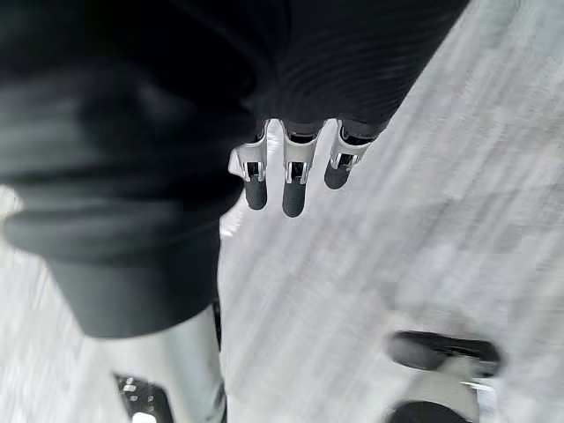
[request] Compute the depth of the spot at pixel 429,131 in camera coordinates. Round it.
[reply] 56 cm
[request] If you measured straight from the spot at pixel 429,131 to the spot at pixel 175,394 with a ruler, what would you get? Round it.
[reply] 64 cm
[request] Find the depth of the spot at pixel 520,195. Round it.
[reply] 49 cm
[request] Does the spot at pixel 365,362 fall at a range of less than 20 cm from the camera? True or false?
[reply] false
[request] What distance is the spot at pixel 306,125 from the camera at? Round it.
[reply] 11 cm
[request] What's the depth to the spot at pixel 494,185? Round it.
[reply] 51 cm
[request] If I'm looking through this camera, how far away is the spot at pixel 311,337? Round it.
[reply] 64 cm
